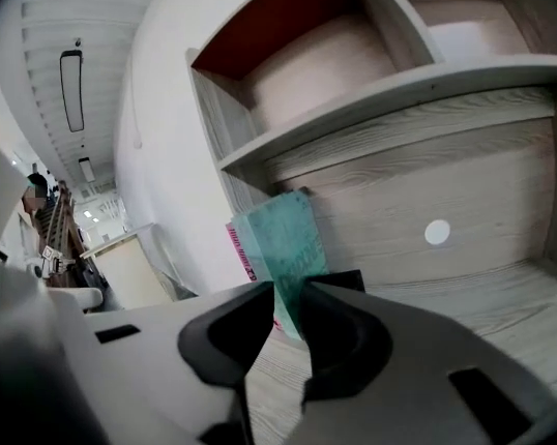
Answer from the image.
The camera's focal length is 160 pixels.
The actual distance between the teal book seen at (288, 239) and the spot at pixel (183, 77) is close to 662 millimetres.
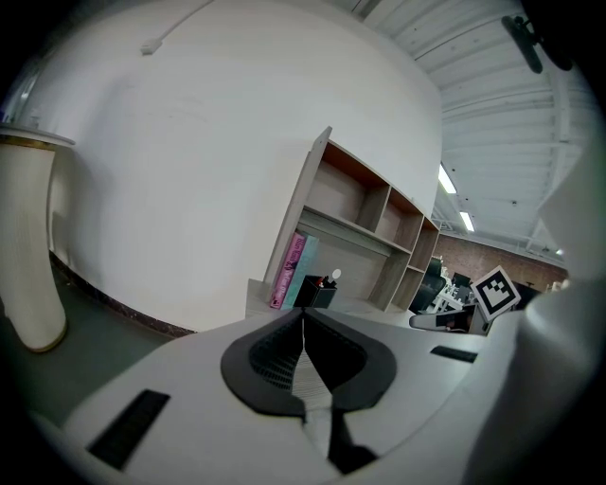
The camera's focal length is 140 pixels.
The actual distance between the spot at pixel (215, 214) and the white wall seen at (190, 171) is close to 177 millimetres.
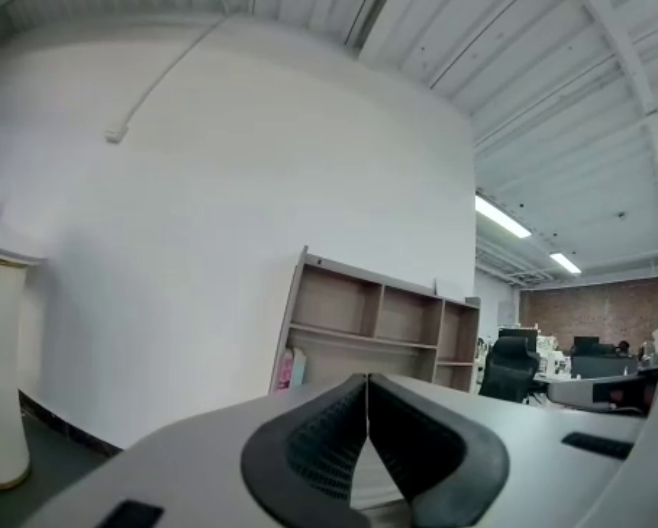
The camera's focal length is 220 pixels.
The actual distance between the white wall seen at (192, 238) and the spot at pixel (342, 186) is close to 656 millimetres.
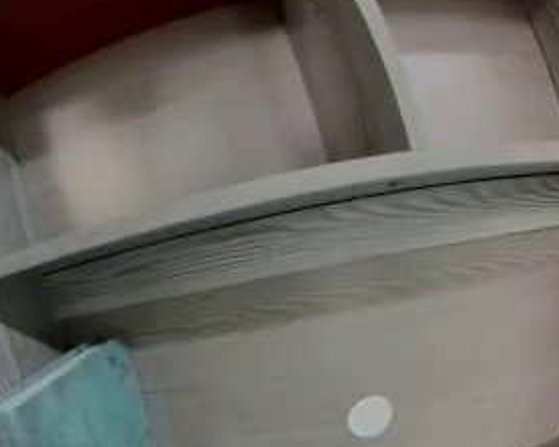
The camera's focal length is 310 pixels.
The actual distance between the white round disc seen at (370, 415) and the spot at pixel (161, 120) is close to 356 millimetres.
